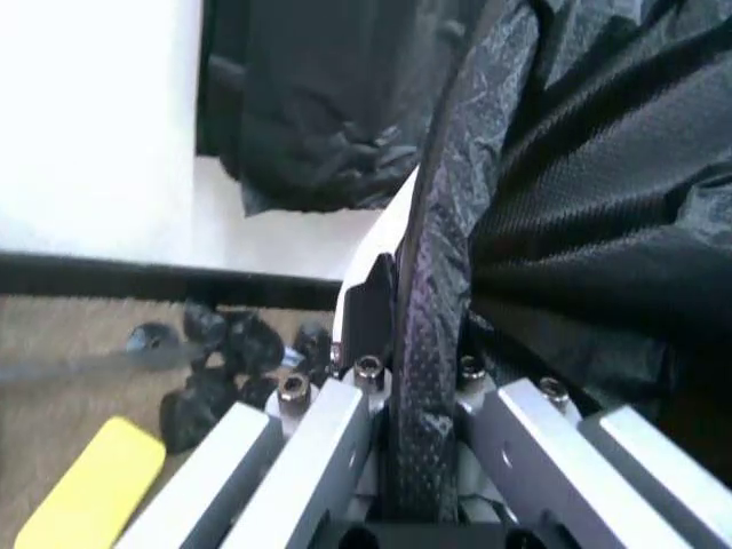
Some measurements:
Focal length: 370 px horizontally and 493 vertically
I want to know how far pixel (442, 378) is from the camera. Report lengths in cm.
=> around 8.4 centimetres
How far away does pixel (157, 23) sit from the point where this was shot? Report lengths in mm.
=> around 340 millimetres
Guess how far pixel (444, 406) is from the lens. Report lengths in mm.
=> around 83 millimetres
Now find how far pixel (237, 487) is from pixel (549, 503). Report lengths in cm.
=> around 5.8 centimetres
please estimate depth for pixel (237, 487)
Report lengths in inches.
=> around 2.7 inches
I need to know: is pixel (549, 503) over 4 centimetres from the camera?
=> yes
